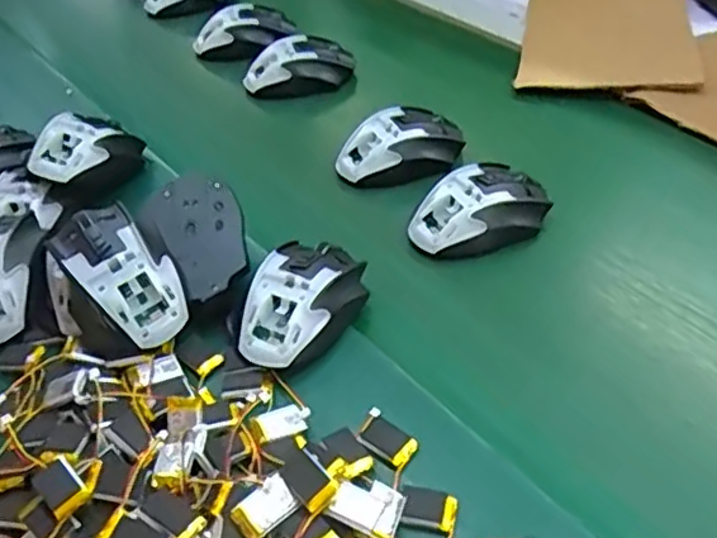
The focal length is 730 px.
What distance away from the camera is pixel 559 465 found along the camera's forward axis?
0.425 meters

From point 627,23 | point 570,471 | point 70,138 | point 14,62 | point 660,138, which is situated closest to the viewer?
point 570,471

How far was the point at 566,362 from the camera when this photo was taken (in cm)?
48.6

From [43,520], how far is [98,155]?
1.059ft

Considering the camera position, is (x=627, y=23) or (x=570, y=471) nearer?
(x=570, y=471)

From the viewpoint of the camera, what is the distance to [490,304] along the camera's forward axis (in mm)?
539

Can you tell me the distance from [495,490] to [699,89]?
48.7cm

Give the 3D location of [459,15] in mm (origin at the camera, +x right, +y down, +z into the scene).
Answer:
(122, -308, 891)

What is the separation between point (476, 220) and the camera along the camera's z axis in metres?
0.561

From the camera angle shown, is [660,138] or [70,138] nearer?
[70,138]

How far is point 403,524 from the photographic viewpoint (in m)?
0.393

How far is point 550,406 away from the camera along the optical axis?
1.500ft

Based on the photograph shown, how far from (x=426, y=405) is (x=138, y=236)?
22.4 centimetres

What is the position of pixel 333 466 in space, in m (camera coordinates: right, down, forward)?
(-0.014, 0.111, 0.410)

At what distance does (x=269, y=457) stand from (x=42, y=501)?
0.412 feet

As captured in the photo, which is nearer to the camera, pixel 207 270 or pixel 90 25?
pixel 207 270

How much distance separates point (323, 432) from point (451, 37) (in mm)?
569

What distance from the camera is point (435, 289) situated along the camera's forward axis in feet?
1.806

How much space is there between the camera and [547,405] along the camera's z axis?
1.504 ft

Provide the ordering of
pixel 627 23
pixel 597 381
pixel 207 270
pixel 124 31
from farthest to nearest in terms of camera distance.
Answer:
pixel 124 31 → pixel 627 23 → pixel 207 270 → pixel 597 381

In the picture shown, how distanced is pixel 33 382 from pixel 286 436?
17.1 centimetres

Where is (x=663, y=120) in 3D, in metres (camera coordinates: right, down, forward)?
(0.286, -0.139, 0.688)

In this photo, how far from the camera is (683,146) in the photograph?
66.2 centimetres
